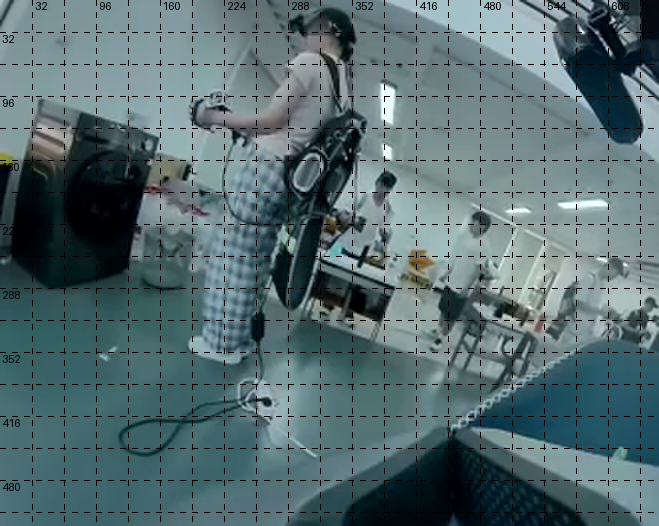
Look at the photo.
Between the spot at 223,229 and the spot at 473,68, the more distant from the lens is the spot at 473,68.
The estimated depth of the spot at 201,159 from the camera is 3.52 meters.
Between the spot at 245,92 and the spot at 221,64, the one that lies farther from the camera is the spot at 245,92.
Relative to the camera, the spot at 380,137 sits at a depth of 5.18 meters.
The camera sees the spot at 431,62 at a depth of 2.61 meters.
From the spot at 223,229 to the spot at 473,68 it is 2.59 meters.
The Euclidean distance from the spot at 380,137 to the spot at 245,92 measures 2.43 meters.
